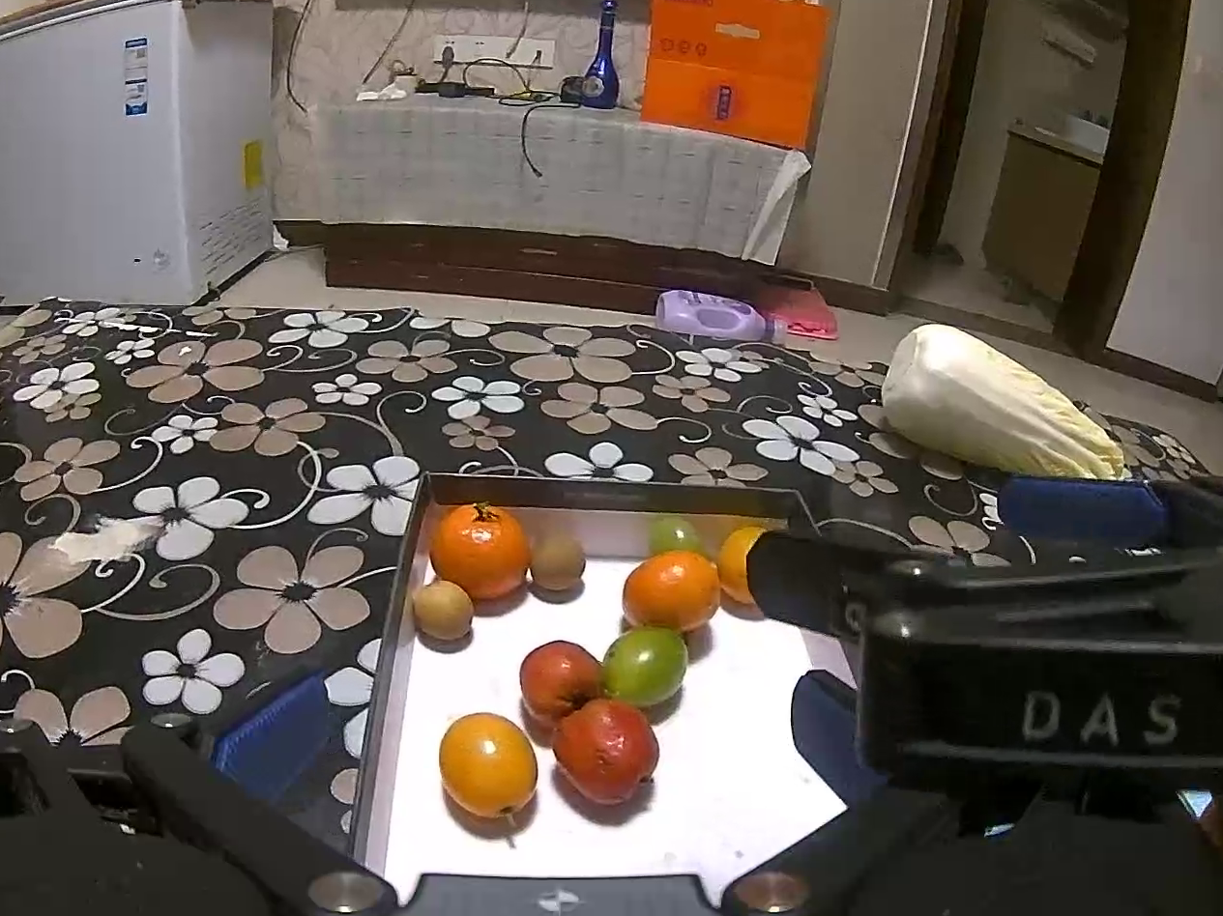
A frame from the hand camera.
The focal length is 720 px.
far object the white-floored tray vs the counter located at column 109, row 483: counter
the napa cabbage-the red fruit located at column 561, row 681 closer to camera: red fruit
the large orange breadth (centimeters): 4
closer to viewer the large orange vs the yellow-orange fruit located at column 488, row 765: yellow-orange fruit
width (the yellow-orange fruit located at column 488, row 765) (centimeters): 3
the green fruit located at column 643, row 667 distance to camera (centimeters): 26
